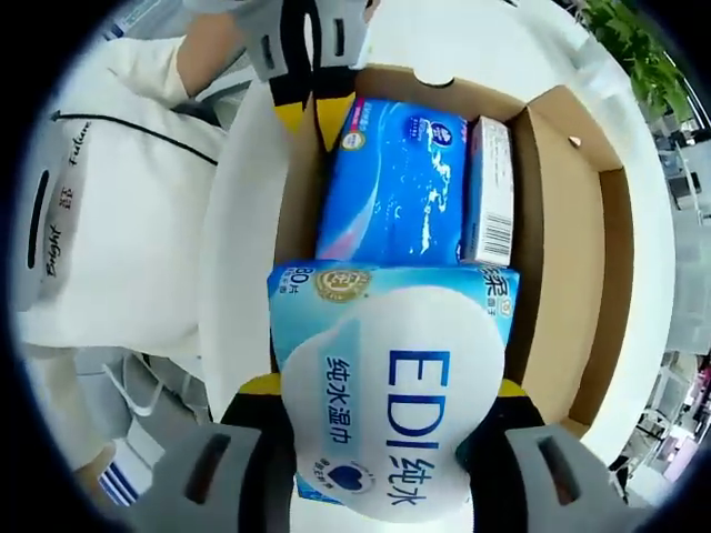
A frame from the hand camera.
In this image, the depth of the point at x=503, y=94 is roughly 11.8 cm.
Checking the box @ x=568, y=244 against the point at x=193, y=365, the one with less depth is the box @ x=568, y=244.
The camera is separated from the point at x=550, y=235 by 12.0 cm.
